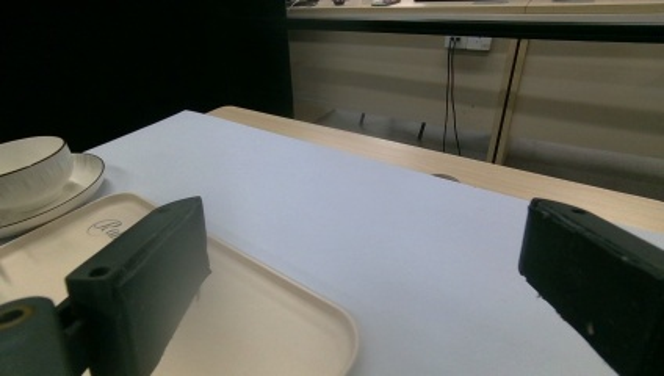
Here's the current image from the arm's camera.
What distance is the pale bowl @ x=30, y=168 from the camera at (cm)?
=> 38.1 centimeters
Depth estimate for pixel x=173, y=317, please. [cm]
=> 7.4 centimeters
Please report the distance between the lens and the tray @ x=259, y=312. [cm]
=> 27.8 centimeters
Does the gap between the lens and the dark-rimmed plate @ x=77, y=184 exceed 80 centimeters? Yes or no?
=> no
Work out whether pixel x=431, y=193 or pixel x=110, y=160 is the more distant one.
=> pixel x=110, y=160
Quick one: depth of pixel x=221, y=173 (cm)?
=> 48.2 centimeters
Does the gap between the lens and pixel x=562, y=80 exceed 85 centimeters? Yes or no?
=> yes
